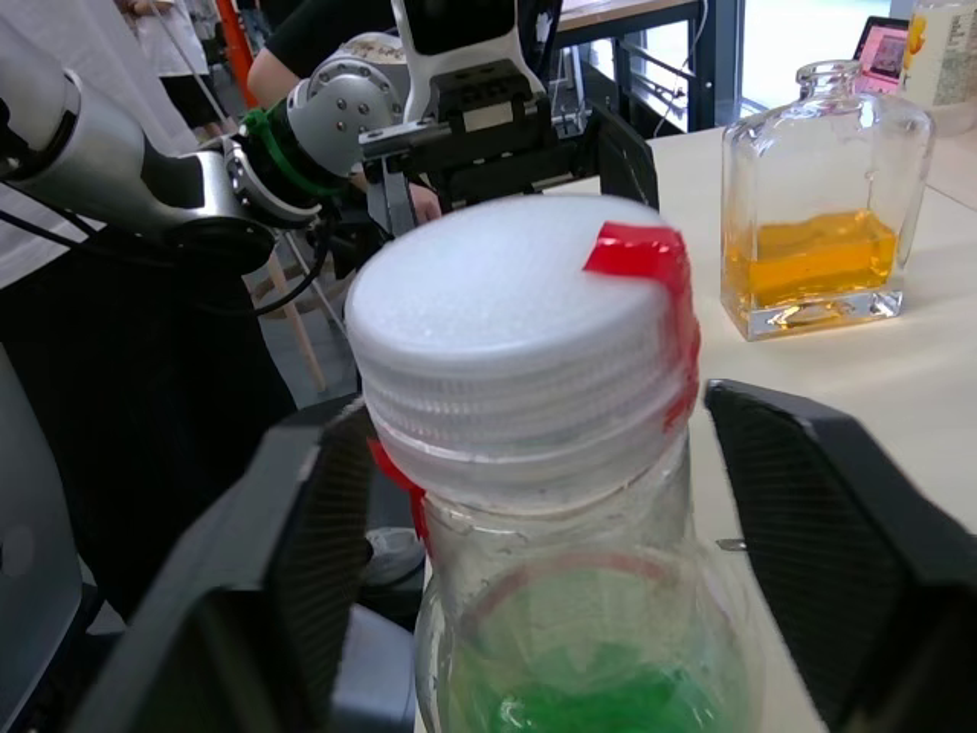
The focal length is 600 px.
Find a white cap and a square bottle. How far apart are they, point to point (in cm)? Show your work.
White cap: pixel (519, 330), depth ~ 6.2 cm
Square bottle: pixel (825, 200), depth ~ 32.3 cm
Gap in the image plane ~ 19.9 cm
Depth gap = 32.3 - 6.2 = 26.1 cm
Distance = sqrt(gap in the image plane**2 + depth gap**2) = sqrt(19.9**2 + 26.1**2) = 32.8 cm
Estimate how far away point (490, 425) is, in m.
0.067
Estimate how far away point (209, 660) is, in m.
0.063
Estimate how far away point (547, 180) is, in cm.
23.1
